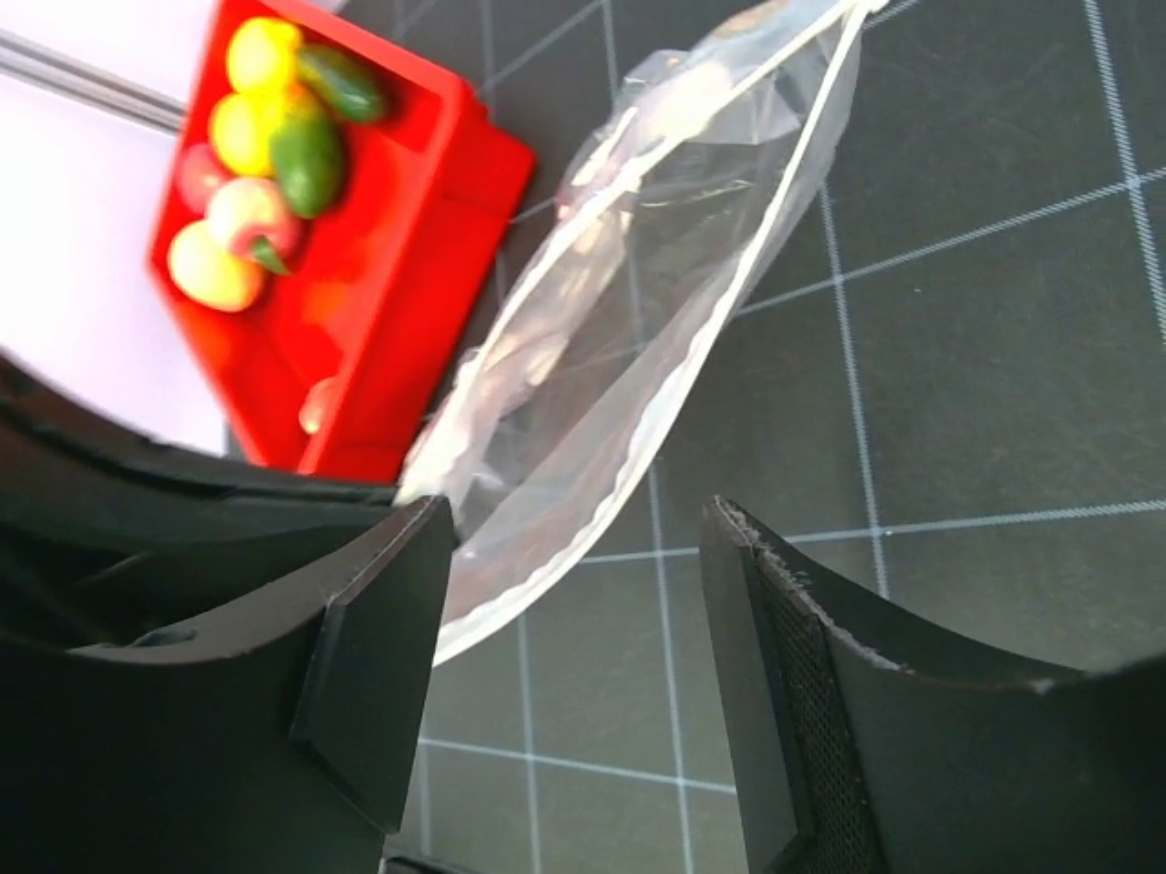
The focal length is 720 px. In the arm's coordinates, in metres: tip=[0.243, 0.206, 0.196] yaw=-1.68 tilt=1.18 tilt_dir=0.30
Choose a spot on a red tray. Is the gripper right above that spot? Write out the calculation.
Red tray: pixel (370, 314)
Going straight down, the gripper lands at: (901, 533)
Offset right in the image: about -0.261 m
Offset up in the image: about 0.124 m
Image right, in the arm's axes = (cos(yaw), sin(yaw)) = (cos(-1.68), sin(-1.68)) = (-0.109, -0.994)
Image up, in the arm's axes = (-sin(yaw), cos(yaw)) = (0.994, -0.109)
Move = offset right * image right + offset up * image up = -0.261 * (-0.109, -0.994) + 0.124 * (0.994, -0.109) = (0.152, 0.246) m
New position = tip + move = (0.243, 0.206) + (0.152, 0.246) = (0.395, 0.452) m
Length of the move = sqrt(0.152^2 + 0.246^2) = 0.289 m
Lined up (within 0.02 m)? 0.289 >= 0.02, so no
